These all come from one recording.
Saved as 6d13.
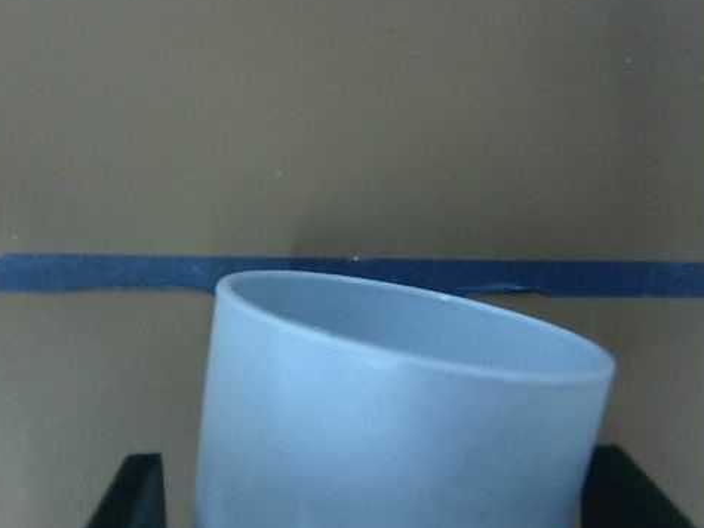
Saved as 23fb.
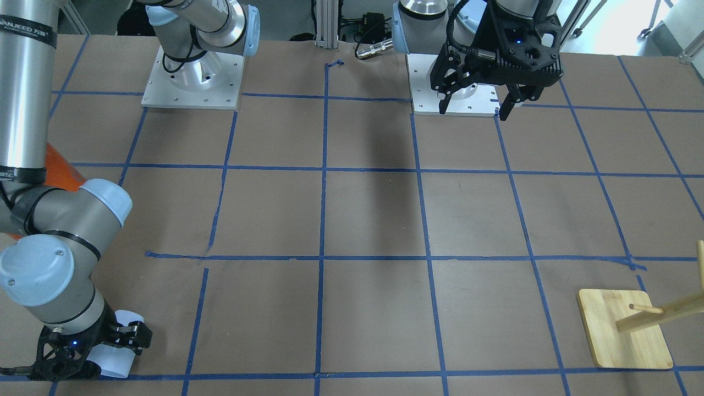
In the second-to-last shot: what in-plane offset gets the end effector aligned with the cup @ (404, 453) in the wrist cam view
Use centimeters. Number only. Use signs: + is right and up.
[0.3, 2.4]
